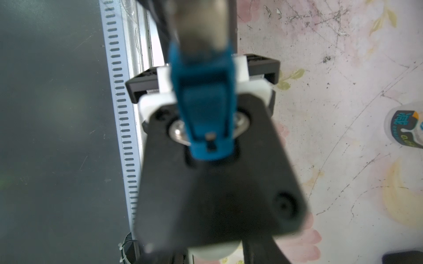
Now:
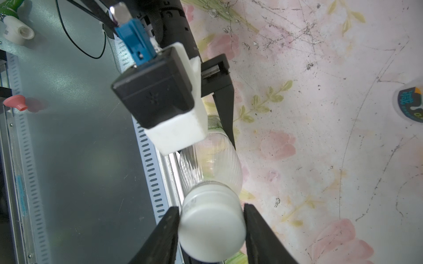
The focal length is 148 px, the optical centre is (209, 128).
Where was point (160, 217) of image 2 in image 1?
[130, 183]
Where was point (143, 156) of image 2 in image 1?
[117, 112]
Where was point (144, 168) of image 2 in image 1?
[117, 127]
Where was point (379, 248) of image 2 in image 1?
[326, 237]
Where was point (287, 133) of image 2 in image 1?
[283, 125]
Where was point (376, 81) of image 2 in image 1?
[380, 95]
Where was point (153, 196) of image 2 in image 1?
[124, 159]
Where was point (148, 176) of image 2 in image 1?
[121, 137]
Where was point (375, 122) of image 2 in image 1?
[363, 134]
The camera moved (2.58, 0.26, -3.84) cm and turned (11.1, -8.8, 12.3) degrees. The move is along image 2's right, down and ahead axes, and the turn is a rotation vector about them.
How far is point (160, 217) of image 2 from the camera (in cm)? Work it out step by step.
Same point in image 1: (130, 183)
Lens distortion: small, but non-square pixels can throw off triangulation
Depth ≈ 33.8 cm
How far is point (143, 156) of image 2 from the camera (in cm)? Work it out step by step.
Same point in image 1: (117, 112)
Lens distortion: small
Corrected for the turn = (117, 112) rotated by (-11.1, 8.8, -12.3) degrees = (147, 157)
Shift in x = 147 - 143 = 4 px, too small to triangulate
Depth ≈ 35.3 cm
